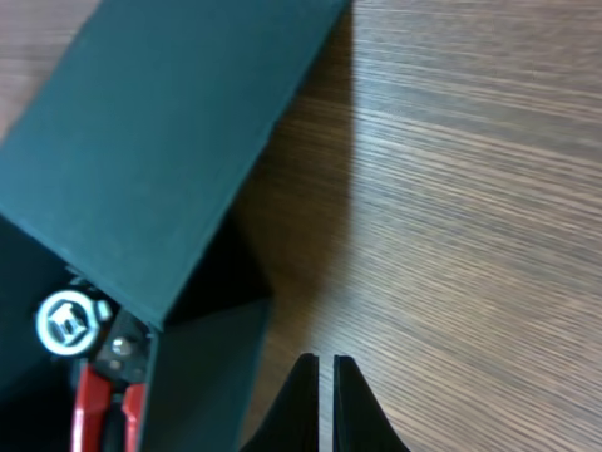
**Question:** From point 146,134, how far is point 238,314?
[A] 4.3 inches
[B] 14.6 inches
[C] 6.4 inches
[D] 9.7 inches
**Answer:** [A]

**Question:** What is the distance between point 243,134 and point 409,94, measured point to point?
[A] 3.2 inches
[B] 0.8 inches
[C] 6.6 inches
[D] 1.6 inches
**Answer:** [A]

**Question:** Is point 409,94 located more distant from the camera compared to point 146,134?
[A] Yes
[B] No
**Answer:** [B]

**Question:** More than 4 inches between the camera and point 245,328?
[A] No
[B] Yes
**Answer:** [B]

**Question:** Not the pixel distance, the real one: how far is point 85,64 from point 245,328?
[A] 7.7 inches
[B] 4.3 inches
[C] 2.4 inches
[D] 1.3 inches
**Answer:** [A]

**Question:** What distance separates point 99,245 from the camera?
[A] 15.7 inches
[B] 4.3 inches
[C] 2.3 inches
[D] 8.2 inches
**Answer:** [D]

